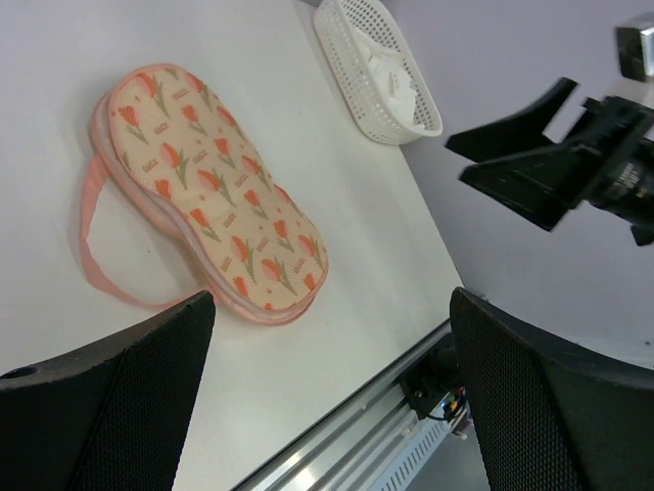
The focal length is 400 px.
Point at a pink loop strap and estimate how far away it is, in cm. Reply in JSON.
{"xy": [98, 173], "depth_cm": 38.3}
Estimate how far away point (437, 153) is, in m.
0.904
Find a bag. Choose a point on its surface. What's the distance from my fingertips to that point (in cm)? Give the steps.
Where the fingertips would meet: at (328, 297), depth ≈ 14.9 cm
Bag: at (176, 150), depth ≈ 43.3 cm
Ahead = object depth - fingertip depth = 43.3 - 14.9 = 28.4 cm
Right of the fingertips ≈ -16.8 cm
Down from the fingertips ≈ -12.3 cm
Distance = √(ahead² + right² + down²) = √(28.4² + (-16.8)² + (-12.3)²) = 35.2 cm
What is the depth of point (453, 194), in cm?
89.9
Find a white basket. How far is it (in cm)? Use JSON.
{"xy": [337, 17], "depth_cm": 75.3}
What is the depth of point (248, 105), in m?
0.571
